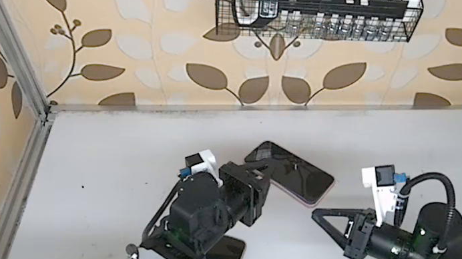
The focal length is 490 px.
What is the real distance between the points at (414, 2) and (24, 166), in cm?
93.6
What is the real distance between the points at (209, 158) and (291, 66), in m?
0.45
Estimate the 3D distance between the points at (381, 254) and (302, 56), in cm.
56.6
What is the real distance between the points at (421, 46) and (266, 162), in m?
0.55
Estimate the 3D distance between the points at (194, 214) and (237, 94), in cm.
64.4
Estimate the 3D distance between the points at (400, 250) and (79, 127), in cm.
84.3
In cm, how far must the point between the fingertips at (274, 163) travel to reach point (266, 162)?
1.8
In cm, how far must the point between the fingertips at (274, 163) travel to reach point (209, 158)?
10.9
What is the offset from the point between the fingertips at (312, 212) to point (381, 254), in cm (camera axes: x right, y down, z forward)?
9.3, 5.4, -6.9
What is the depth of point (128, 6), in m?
1.04
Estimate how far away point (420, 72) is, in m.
1.18
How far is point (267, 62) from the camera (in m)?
1.16
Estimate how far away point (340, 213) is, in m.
0.76
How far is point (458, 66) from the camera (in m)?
1.16
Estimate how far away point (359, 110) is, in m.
1.21
